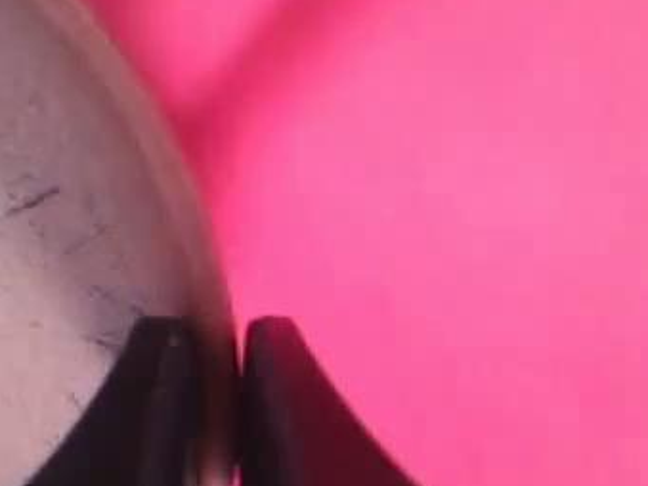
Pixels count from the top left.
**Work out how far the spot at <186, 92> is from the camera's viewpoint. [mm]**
About 131 millimeters

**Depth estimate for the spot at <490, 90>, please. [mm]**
About 125 millimeters

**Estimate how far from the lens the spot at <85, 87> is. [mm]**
About 119 millimeters

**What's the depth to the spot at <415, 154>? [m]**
About 0.13 meters

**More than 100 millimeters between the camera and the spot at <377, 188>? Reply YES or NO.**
YES

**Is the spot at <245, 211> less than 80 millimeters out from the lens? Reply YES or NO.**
NO

